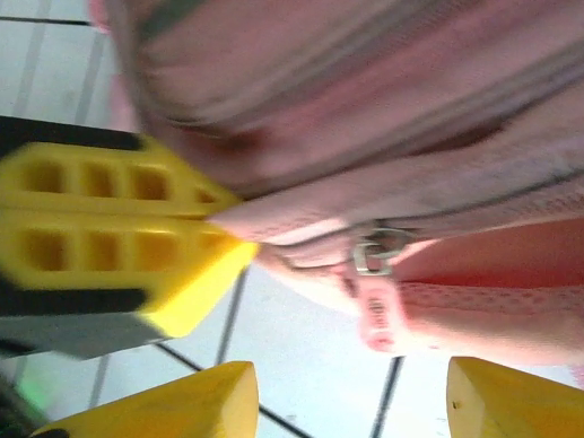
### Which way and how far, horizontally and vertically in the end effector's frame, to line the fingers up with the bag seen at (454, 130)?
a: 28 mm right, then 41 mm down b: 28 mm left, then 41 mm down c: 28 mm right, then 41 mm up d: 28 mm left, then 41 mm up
c

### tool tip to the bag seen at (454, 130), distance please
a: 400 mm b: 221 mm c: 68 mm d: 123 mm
c

